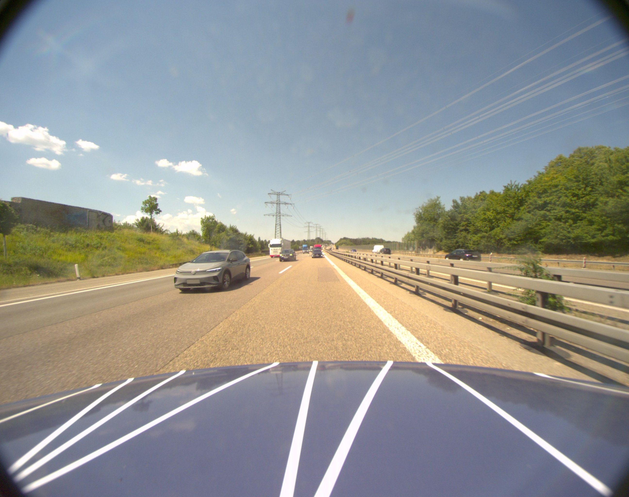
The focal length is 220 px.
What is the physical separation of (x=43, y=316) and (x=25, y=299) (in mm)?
4979

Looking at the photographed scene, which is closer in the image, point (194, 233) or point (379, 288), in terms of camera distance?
point (379, 288)

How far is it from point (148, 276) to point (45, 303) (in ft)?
29.9

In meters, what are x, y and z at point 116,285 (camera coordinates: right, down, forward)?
(-10.71, 1.87, 11.90)

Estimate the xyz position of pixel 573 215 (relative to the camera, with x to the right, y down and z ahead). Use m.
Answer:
(30.73, -4.18, 26.33)

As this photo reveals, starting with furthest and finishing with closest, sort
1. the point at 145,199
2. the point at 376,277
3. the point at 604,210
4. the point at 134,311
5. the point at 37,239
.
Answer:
the point at 145,199, the point at 604,210, the point at 37,239, the point at 376,277, the point at 134,311

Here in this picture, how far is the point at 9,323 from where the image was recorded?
5711mm

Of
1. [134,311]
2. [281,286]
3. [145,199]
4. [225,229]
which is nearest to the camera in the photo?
[134,311]

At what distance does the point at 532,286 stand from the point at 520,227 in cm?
3588

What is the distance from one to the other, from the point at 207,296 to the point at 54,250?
1958 cm

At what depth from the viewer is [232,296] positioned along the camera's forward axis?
26.8 ft

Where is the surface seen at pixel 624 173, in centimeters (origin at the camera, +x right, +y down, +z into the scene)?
(3214, -801, 2301)

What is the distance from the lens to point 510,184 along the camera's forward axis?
36386 mm

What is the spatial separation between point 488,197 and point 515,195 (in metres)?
15.7

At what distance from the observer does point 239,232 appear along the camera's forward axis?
59521 mm

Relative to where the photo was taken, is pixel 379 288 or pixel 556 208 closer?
pixel 379 288

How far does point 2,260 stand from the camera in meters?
14.1

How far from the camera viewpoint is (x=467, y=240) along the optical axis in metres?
41.2

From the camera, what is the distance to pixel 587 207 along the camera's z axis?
85.4 feet

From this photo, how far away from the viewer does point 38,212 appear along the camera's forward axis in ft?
65.4

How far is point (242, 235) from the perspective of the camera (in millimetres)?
60070

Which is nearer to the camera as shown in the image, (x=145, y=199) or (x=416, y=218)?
(x=145, y=199)

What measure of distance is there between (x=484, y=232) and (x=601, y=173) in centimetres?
1400
